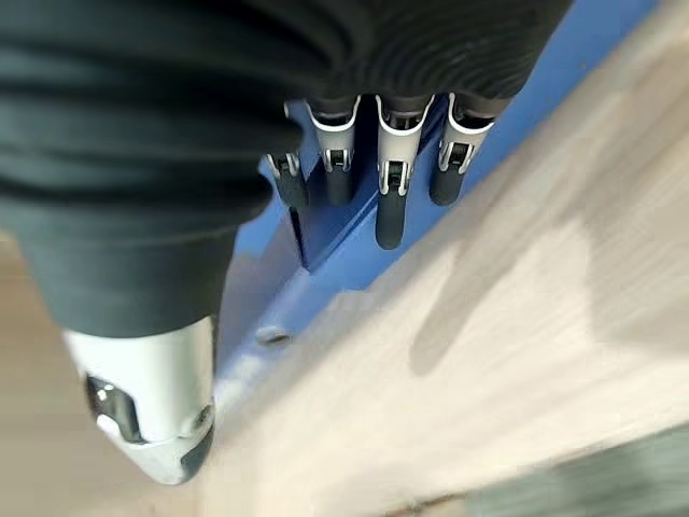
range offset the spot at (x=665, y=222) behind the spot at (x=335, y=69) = 7.7 cm.
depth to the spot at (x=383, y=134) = 11.9 cm.
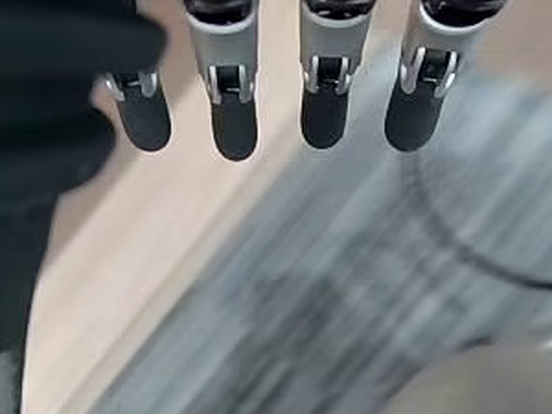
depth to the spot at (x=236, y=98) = 16.8 cm.
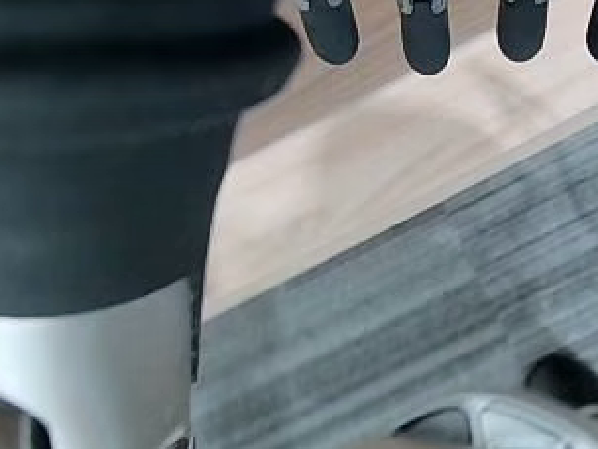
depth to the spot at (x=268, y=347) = 65.6 cm.
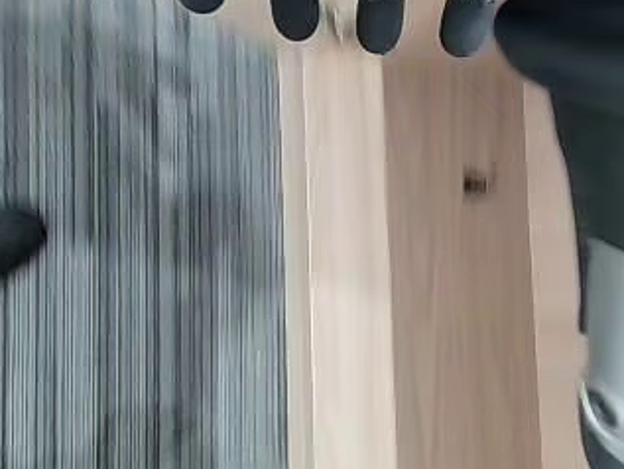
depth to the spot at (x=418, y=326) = 72.8 cm.
